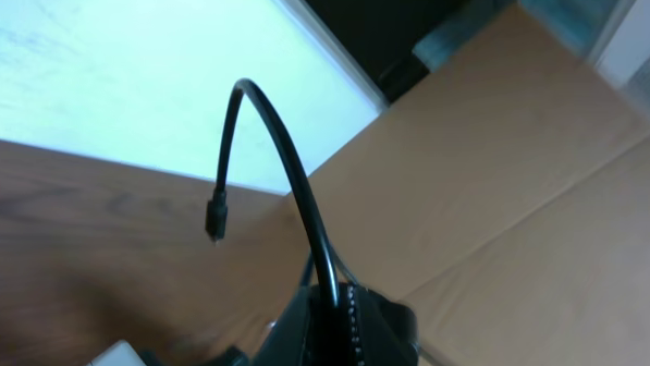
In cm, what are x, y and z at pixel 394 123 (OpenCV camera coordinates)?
(18.2, -15.4, 91.8)

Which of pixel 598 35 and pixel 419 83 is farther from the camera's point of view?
pixel 419 83

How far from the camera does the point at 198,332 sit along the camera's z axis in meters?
0.490

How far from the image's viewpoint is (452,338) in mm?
818

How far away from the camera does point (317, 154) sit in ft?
3.125

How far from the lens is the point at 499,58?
0.808 meters

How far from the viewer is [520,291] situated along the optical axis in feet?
2.502

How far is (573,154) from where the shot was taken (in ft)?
2.407

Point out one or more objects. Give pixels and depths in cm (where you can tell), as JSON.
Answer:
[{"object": "cardboard box", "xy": [504, 149], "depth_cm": 79.2}, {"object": "black cable", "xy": [292, 165]}]

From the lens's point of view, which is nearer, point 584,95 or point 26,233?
point 26,233

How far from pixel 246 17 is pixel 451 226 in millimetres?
630

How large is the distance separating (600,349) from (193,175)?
892mm

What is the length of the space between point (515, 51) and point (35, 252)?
931 millimetres

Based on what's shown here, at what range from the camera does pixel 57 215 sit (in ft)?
1.414

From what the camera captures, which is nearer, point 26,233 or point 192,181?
point 26,233

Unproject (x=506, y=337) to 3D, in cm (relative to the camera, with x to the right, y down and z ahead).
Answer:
(40.2, 34.0, 76.7)

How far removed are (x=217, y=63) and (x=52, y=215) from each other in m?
0.290

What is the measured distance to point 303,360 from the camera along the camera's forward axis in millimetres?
64
